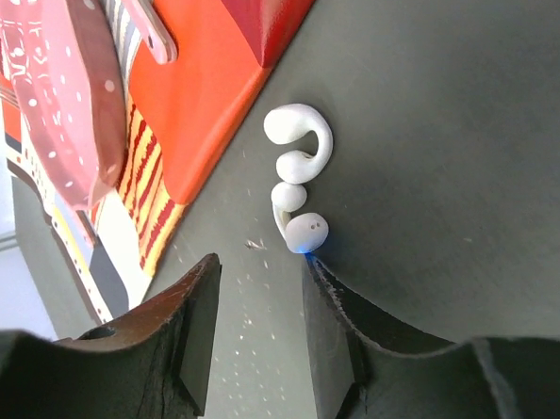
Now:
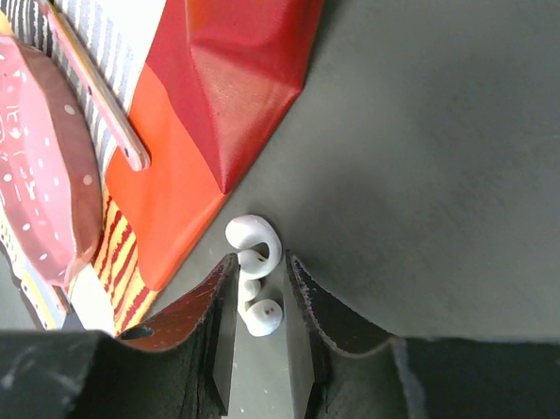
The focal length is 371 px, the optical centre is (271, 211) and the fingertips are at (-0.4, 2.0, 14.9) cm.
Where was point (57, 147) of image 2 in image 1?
[78, 51]
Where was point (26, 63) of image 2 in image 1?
out of view
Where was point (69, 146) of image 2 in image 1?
[89, 47]
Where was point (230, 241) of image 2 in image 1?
[269, 136]
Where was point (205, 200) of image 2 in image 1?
[241, 80]
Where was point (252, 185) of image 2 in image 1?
[298, 59]
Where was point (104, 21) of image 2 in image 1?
out of view
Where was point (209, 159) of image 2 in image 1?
[246, 25]
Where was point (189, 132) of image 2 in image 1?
out of view
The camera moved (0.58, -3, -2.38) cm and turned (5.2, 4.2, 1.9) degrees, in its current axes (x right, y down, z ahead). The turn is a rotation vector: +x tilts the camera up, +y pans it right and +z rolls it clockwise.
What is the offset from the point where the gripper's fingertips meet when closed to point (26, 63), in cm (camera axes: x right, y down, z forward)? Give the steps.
Same point in image 1: out of view, so can't triangulate
Estimated depth ≈ 22.6 cm
Right of the camera ≈ -15.1 cm
Down from the camera ≈ -9.1 cm
Offset = (right, down, depth) - fingertips = (-15.1, -9.1, 22.6) - (-0.4, 2.0, 14.9) = (-14.7, -11.1, 7.7) cm
Would the fingertips close on that exact spot? no
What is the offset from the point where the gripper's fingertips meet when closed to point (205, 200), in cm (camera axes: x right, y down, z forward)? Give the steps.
Same point in image 1: (241, 80)
Lens distortion: small
With the camera's turn undone = (241, 80) rotated by (-5.2, -4.2, -1.9) degrees = (211, 117)
Parallax in y = 117 - 200 = -83 px
Pixels from centre = 117 - 211 = -94 px
Depth = (focal length × move down - pixels from centre × move ahead) / parallax = (371 × (-3) - (-94) × (-2.38)) / (-83) = (-1113 - 223.72) / (-83) = -1336.72 / (-83) = 16.1 cm
Right of the camera = (x - centre x) × depth / focal length = (205 - 271) × 16.1 / 371 = -2.9 cm
Down from the camera = (y - centre y) × depth / focal length = (200 - 211) × 16.1 / 371 = -0.5 cm
Offset = (right, down, depth) - fingertips = (-2.9, -0.5, 16.1) - (-0.4, 2.0, 14.9) = (-2.5, -2.5, 1.2) cm
Would the fingertips close on that exact spot? no
